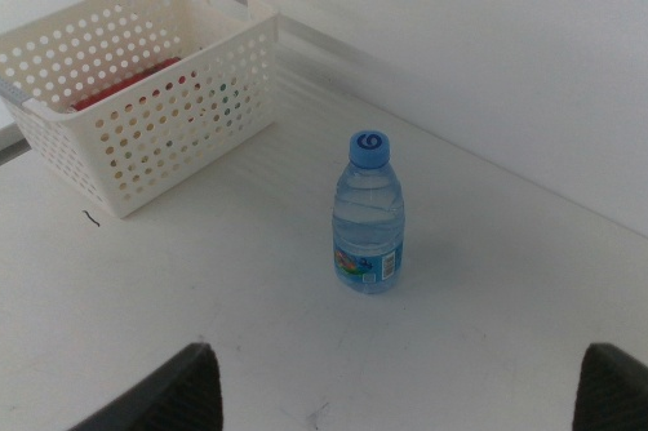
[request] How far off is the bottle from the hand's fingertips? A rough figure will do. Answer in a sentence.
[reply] The separation between the fingertips and the bottle measures 14 inches.
